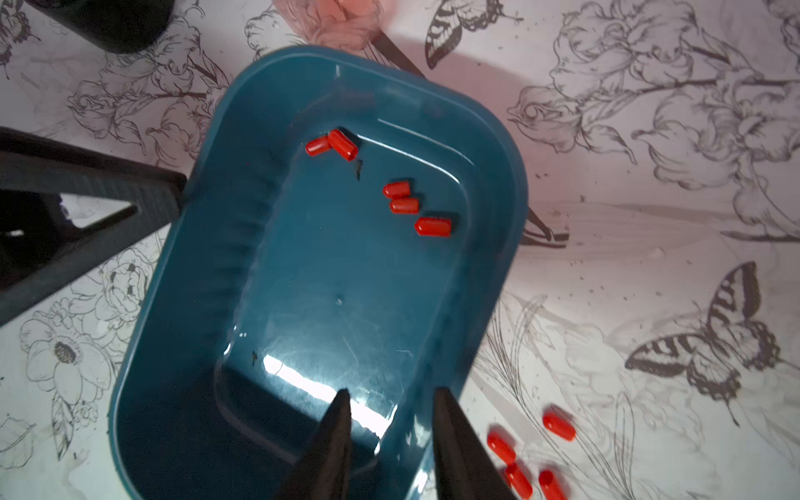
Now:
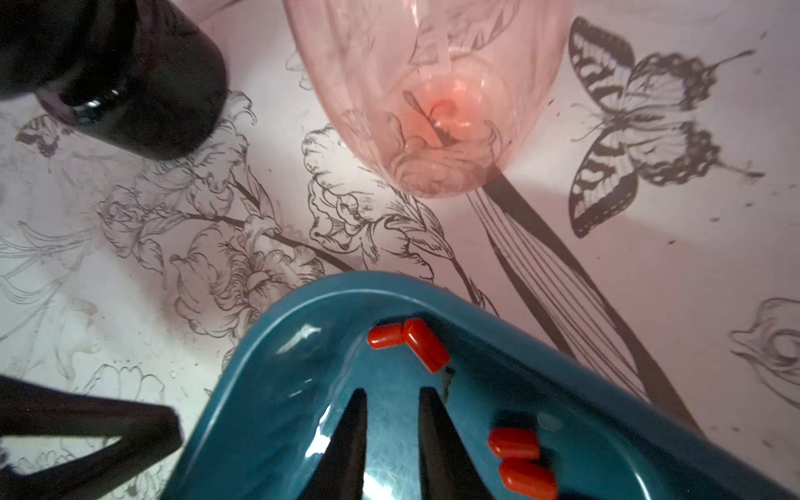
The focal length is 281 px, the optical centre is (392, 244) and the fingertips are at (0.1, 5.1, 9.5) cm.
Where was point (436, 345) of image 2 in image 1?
[349, 144]
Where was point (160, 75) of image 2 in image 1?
out of view
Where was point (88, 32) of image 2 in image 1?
out of view
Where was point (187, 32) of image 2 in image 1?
out of view
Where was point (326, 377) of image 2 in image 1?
[279, 178]
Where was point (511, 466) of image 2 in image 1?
[395, 199]
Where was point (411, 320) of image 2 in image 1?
[332, 133]
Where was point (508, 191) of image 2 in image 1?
[389, 45]
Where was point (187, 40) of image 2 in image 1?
out of view
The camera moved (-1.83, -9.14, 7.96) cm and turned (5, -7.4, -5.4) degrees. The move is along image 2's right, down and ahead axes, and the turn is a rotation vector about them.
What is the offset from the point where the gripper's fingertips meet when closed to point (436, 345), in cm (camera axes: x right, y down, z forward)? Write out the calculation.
Same point in image 1: (349, 144)
Lens distortion: small, but non-square pixels can throw off triangulation
Estimated depth: about 12.2 cm
Right of the camera: about 1.9 cm
Down from the camera: about 4.1 cm
From the fingertips = (right, down, depth) - fingertips = (1.9, 4.1, 12.2) - (0.1, 5.1, 9.5) = (1.8, -1.0, 2.7) cm
Between the fingers? no
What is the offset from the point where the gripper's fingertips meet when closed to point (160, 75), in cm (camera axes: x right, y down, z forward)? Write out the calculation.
Same point in image 1: out of view, so can't triangulate
Estimated depth: about 15.5 cm
Right of the camera: about -12.8 cm
Down from the camera: about -8.7 cm
From the fingertips = (right, down, depth) - fingertips = (-12.8, -8.7, 15.5) - (0.1, 5.1, 9.5) = (-12.9, -13.8, 6.0) cm
Between the fingers? no
